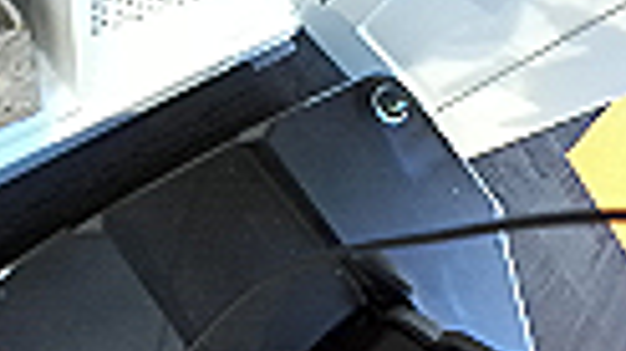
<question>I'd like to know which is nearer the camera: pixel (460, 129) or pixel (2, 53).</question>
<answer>Pixel (2, 53)</answer>
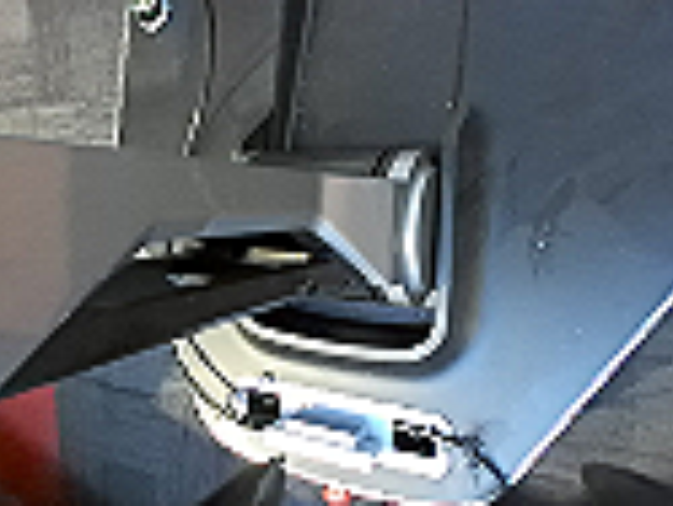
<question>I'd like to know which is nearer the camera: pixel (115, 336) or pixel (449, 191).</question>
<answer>Pixel (115, 336)</answer>
